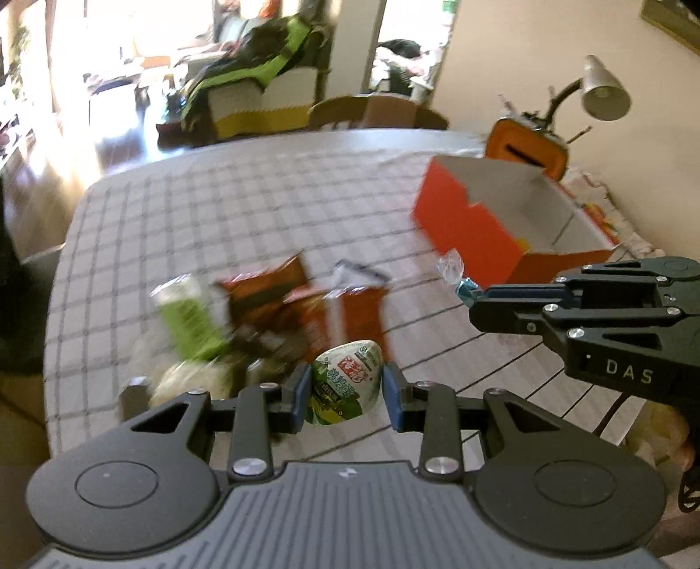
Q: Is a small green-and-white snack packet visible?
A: Yes.
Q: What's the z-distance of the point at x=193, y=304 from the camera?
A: Approx. 309 mm.
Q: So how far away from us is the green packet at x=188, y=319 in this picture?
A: Approx. 296 mm.
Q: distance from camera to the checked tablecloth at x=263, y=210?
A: Approx. 454 mm.
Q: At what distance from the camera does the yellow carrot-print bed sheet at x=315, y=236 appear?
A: No yellow carrot-print bed sheet visible.
